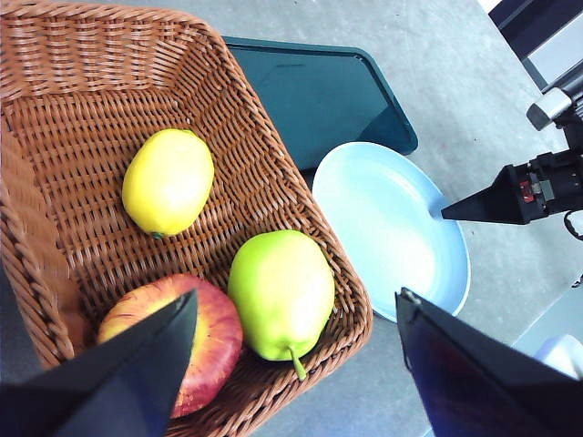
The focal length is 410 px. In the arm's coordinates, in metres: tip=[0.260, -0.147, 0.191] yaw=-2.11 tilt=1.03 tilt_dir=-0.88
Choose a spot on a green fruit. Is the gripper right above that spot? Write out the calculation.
Green fruit: pixel (281, 292)
Spot straight below the gripper: (161, 409)
Gap right in the picture ≈ 0.042 m
Gap up in the picture ≈ 0.055 m
Picture right, in the arm's axes = (cos(yaw), sin(yaw)) = (cos(-2.11), sin(-2.11)) = (-0.513, -0.858)
Picture up, in the arm's axes = (-sin(yaw), cos(yaw)) = (0.858, -0.513)
Move = gap right × picture right + gap up × picture up = 0.042 × (-0.513, -0.858) + 0.055 × (0.858, -0.513) = (0.026, -0.064) m
Target = tip + move = (0.260, -0.147) + (0.026, -0.064) = (0.286, -0.211) m
Distance to move = √(0.026² + (-0.064)²) = 0.069 m
Lined up (within 0.02 m)? 0.069 ≥ 0.02, so no
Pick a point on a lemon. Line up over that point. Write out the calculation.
Lemon: pixel (167, 180)
Spot straight below the gripper: (161, 409)
Gap right in the picture ≈ -0.033 m
Gap up in the picture ≈ 0.121 m
Picture right, in the arm's axes = (cos(yaw), sin(yaw)) = (cos(-2.11), sin(-2.11)) = (-0.513, -0.858)
Picture up, in the arm's axes = (-sin(yaw), cos(yaw)) = (0.858, -0.513)
Move = gap right × picture right + gap up × picture up = -0.033 × (-0.513, -0.858) + 0.121 × (0.858, -0.513) = (0.121, -0.034) m
Target = tip + move = (0.260, -0.147) + (0.121, -0.034) = (0.381, -0.181) m
Distance to move = √(0.121² + (-0.034)²) = 0.126 m
Already lined up (within 0.02 m)? 0.126 ≥ 0.02, so no
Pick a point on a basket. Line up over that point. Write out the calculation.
Basket: pixel (55, 109)
Spot straight below the gripper: (161, 409)
Gap right in the picture ≈ -0.113 m
Gap up in the picture ≈ 0.190 m
Picture right, in the arm's axes = (cos(yaw), sin(yaw)) = (cos(-2.11), sin(-2.11)) = (-0.513, -0.858)
Picture up, in the arm's axes = (-sin(yaw), cos(yaw)) = (0.858, -0.513)
Move = gap right × picture right + gap up × picture up = -0.113 × (-0.513, -0.858) + 0.190 × (0.858, -0.513) = (0.221, -0.001) m
Target = tip + move = (0.260, -0.147) + (0.221, -0.001) = (0.481, -0.148) m
Distance to move = √(0.221² + (-0.001)²) = 0.221 m
Already lined up (within 0.02 m)? 0.221 ≥ 0.02, so no
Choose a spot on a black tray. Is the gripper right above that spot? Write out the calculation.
Black tray: pixel (311, 91)
Spot straight below the gripper: (161, 409)
Gap right in the picture ≈ 0.105 m
Gap up in the picture ≈ 0.337 m
Picture right, in the arm's axes = (cos(yaw), sin(yaw)) = (cos(-2.11), sin(-2.11)) = (-0.513, -0.858)
Picture up, in the arm's axes = (-sin(yaw), cos(yaw)) = (0.858, -0.513)
Move = gap right × picture right + gap up × picture up = 0.105 × (-0.513, -0.858) + 0.337 × (0.858, -0.513) = (0.235, -0.263) m
Target = tip + move = (0.260, -0.147) + (0.235, -0.263) = (0.495, -0.410) m
Distance to move = √(0.235² + (-0.263)²) = 0.353 m
Lined up (within 0.02 m)? 0.353 ≥ 0.02, so no
